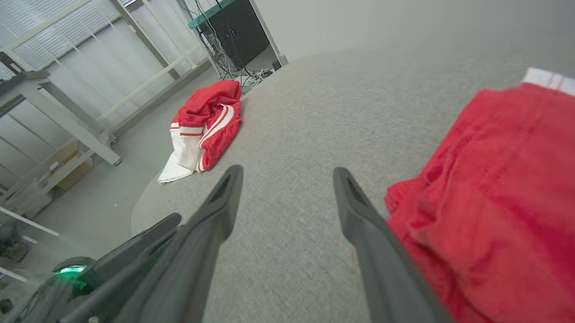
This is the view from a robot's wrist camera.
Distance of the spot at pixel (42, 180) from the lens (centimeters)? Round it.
211 centimeters
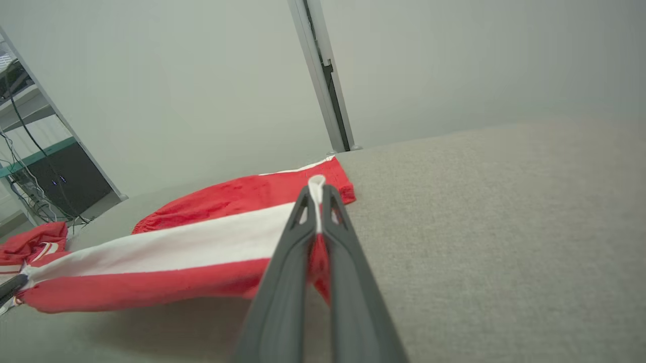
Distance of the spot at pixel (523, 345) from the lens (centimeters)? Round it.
14 centimeters
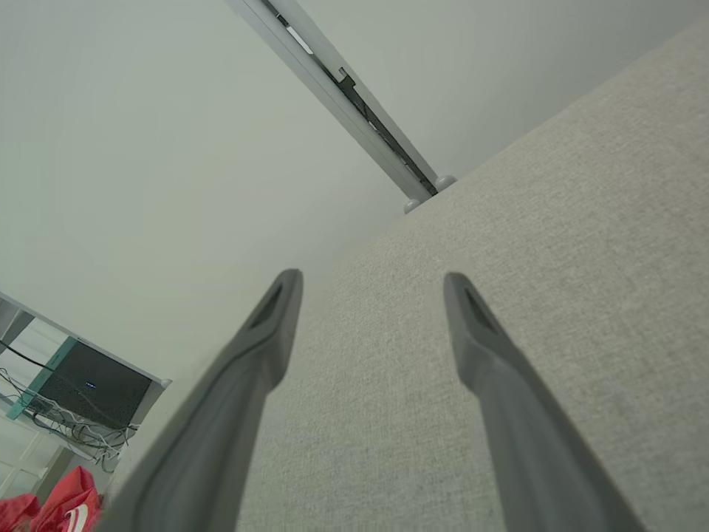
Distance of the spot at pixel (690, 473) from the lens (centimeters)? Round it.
11 centimeters
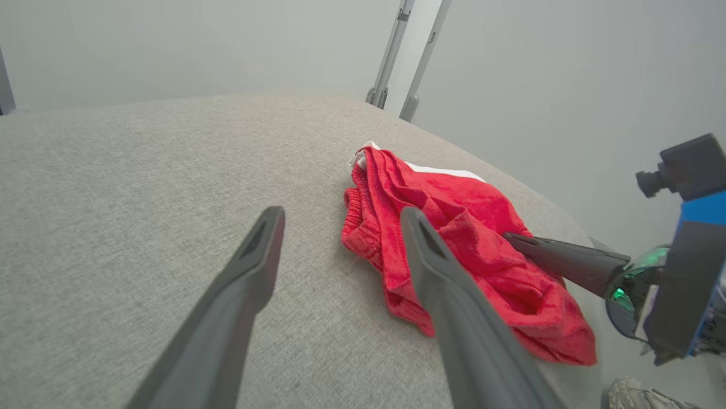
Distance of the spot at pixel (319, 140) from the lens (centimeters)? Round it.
33 centimeters
